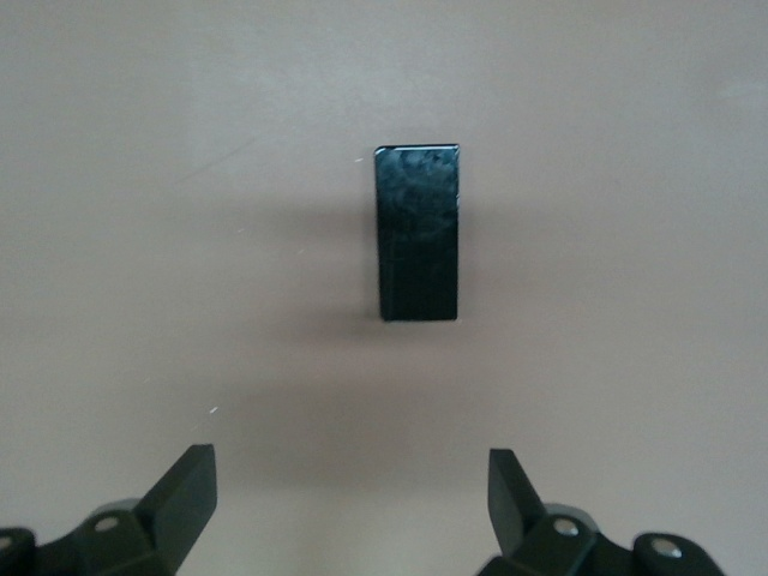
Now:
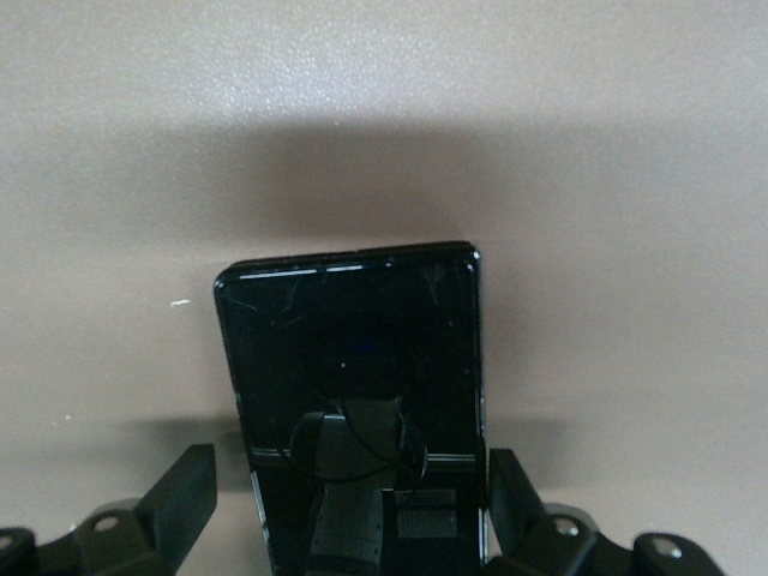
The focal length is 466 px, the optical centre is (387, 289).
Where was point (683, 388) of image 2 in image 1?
[528, 204]
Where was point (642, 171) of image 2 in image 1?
[510, 124]
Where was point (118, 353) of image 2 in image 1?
[333, 177]
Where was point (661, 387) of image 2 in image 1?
[520, 203]
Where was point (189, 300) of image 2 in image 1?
[362, 158]
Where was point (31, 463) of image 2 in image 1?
[293, 220]
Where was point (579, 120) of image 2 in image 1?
[489, 106]
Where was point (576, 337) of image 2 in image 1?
[490, 181]
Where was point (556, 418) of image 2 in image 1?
[483, 213]
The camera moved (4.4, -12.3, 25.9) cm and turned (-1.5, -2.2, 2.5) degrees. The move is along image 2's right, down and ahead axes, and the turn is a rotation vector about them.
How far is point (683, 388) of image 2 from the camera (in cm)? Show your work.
In image 1: (528, 204)
Lens distortion: small
With the camera's turn undone = (528, 204) rotated by (1.5, 2.2, -2.5) degrees = (544, 184)
Parallax in y = 184 - 388 = -204 px
Pixels from centre = 184 - 289 = -105 px
Depth = (focal length * move down - pixels from centre * move ahead) / parallax = (466 * (-12.3) - (-105) * 25.9) / (-204) = (-5731.8 - (-2719.5)) / (-204) = -3012.3 / (-204) = 14.8 cm
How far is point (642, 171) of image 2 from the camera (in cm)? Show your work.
In image 1: (510, 124)
Lens distortion: small
With the camera's turn undone = (510, 124) rotated by (1.5, 2.2, -2.5) degrees = (523, 103)
Parallax in x = 523 - 642 = -119 px
Pixels from centre = 523 - 387 = 136 px
Depth = (focal length * move right - pixels from centre * move ahead) / parallax = (466 * 4.4 - 136 * 25.9) / (-119) = (2050.4 - 3522.4) / (-119) = -1472 / (-119) = 12.4 cm
